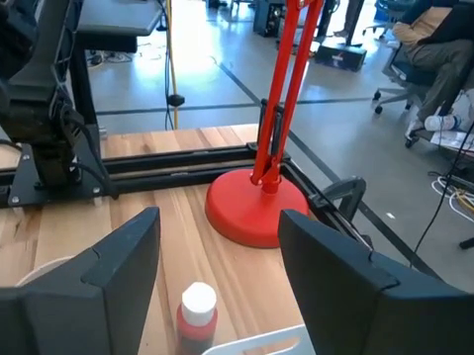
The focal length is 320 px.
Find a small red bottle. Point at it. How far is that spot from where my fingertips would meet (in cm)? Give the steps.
Where the fingertips would meet: at (226, 233), depth ≈ 10.9 cm
Small red bottle: at (196, 313), depth ≈ 24.0 cm
Ahead = object depth - fingertip depth = 24.0 - 10.9 = 13.1 cm
Right of the fingertips ≈ -1.0 cm
Down from the fingertips ≈ 8.3 cm
Distance = √(ahead² + right² + down²) = √(13.1² + (-1.0)² + 8.3²) = 15.5 cm
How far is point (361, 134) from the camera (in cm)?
254.6
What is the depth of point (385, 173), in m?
2.117
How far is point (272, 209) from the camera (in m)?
0.443
